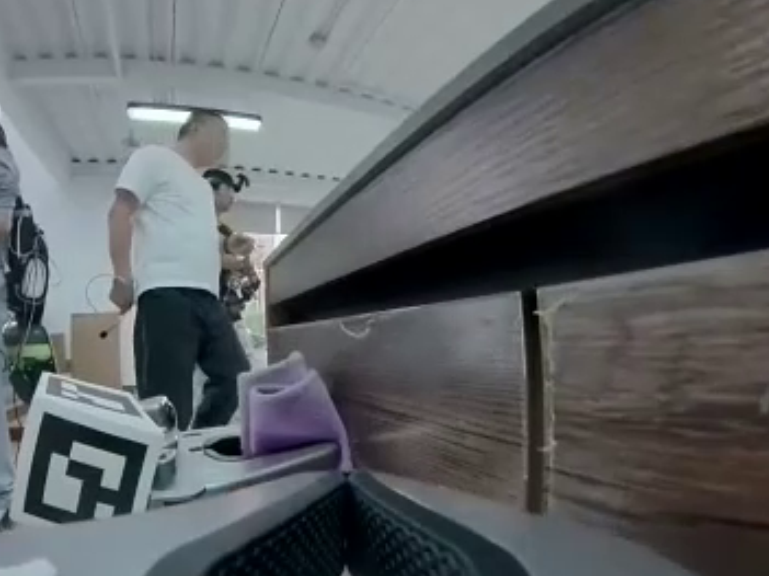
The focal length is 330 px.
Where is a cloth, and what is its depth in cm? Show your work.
Location: (292, 410)
Endpoints: (239, 411), (338, 411)
Size in the image = 338 - 239 = 99 px
Physical size ≈ 6.7 cm
Depth = focal length · physical size / size in the image = 330 · 6.7 / 99 = 22.3 cm
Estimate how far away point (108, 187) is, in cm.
356.5
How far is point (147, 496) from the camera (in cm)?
13.5
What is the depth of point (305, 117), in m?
3.219
